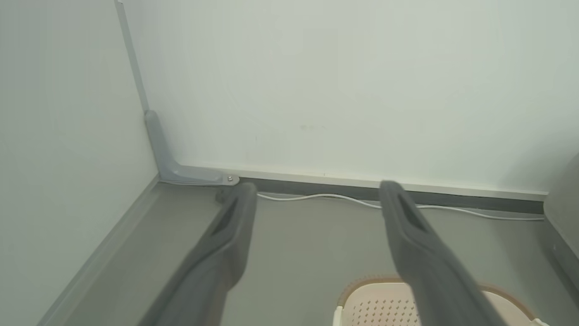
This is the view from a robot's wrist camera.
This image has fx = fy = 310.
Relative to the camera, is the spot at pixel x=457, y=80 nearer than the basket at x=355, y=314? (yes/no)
no
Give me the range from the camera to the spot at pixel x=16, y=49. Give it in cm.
46.6 centimeters
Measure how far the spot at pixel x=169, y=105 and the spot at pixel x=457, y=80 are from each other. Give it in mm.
700 millimeters
